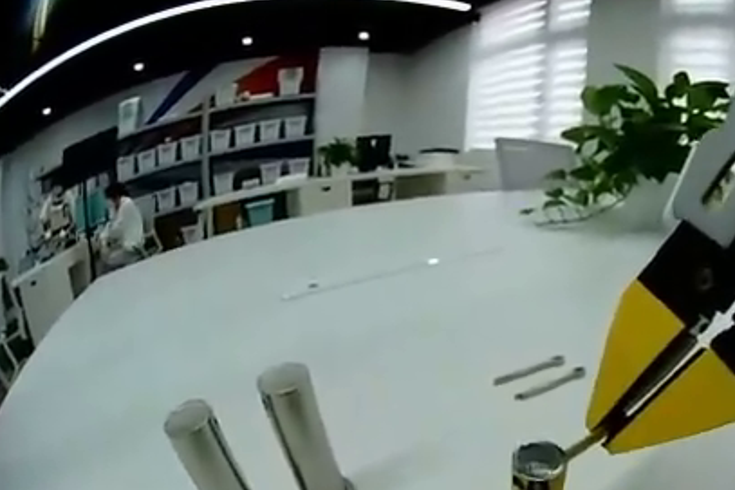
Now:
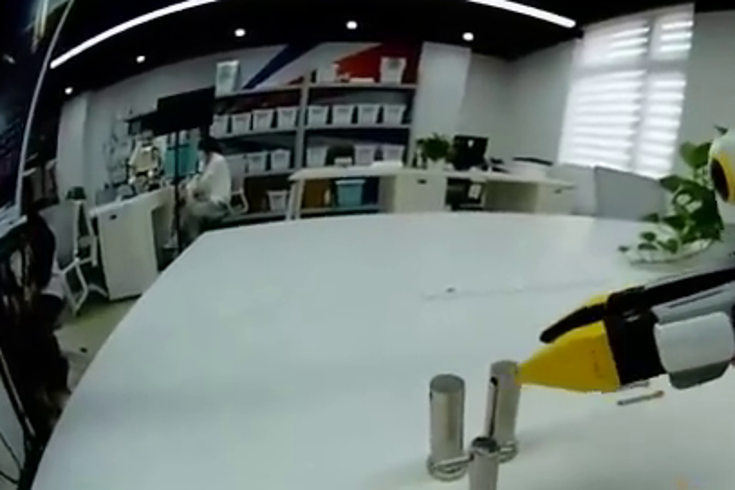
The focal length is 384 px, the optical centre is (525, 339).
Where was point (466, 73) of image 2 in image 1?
[365, 73]
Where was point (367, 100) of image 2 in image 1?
[268, 116]
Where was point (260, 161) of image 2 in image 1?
[169, 198]
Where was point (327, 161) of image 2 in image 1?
[235, 186]
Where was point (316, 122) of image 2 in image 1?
[220, 147]
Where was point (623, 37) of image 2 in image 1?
[521, 13]
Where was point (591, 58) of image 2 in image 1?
[489, 39]
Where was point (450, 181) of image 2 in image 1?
[356, 185]
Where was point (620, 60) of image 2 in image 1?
[519, 37]
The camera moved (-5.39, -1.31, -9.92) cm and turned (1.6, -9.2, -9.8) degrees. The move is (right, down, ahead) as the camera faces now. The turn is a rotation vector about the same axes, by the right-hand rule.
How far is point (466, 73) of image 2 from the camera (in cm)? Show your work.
In image 1: (365, 73)
Lens distortion: too large to triangulate
Depth by eye ≈ 433.8 cm
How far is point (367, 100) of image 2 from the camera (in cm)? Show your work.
In image 1: (268, 116)
Lens distortion: too large to triangulate
Depth by eye ≈ 381.4 cm
